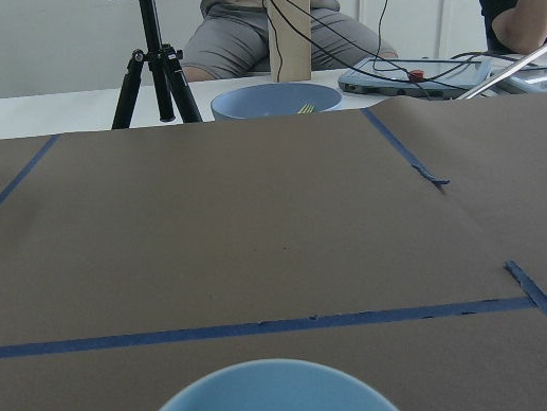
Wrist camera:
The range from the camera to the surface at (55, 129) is 97 cm.
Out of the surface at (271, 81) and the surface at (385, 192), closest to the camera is the surface at (385, 192).
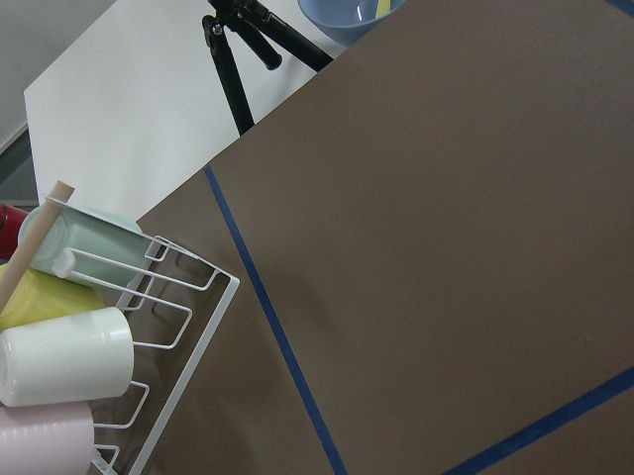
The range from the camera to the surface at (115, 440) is 47 cm.
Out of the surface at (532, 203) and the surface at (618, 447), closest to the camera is the surface at (618, 447).
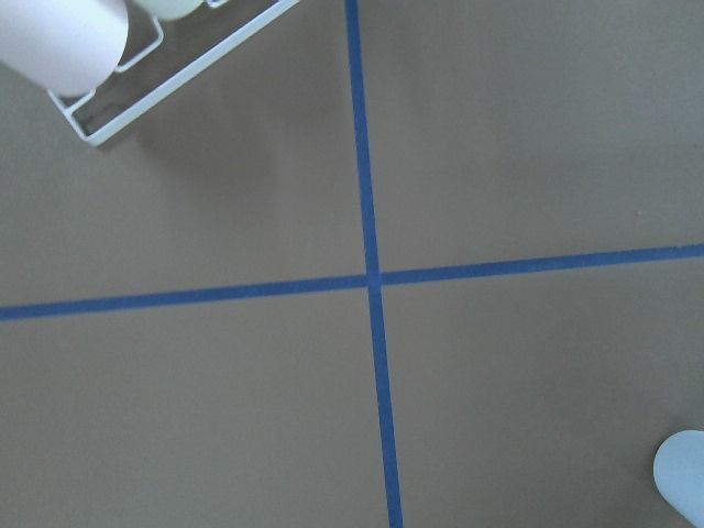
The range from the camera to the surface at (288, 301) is 38 cm.
